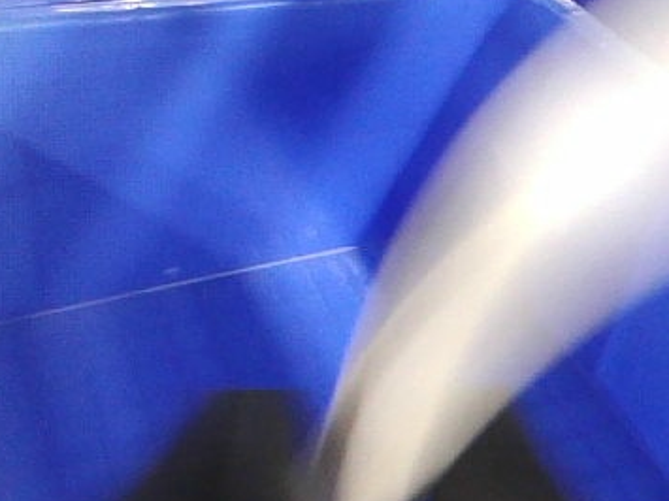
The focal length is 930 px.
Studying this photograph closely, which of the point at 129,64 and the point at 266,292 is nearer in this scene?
the point at 129,64

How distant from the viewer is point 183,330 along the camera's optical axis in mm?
474

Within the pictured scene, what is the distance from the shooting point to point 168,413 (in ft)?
1.435

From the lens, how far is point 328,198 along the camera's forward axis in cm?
50.8

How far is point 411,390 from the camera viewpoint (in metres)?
0.110

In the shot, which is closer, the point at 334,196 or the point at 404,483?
the point at 404,483

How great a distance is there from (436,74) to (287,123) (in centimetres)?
8.5

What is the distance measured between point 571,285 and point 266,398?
381 millimetres

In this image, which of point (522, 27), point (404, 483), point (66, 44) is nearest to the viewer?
point (404, 483)

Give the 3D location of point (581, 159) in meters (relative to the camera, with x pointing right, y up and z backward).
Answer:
(0.056, 0.021, -0.212)

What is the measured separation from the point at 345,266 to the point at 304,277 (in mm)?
25

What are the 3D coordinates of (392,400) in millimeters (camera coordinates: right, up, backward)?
(7, -17, -109)

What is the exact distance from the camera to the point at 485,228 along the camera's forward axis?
14.7 centimetres

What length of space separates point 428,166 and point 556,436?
0.160 meters

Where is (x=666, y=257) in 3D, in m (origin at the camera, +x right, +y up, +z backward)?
(0.146, -0.003, -0.412)

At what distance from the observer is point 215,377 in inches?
17.92

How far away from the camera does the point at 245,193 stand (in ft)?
1.583

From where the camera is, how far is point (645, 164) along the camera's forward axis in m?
0.410

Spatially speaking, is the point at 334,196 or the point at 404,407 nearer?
the point at 404,407

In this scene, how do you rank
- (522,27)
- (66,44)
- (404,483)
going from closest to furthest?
(404,483), (66,44), (522,27)

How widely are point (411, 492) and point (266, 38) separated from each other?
360 millimetres

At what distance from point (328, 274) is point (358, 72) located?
11.5 centimetres

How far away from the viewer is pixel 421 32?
46.5 cm
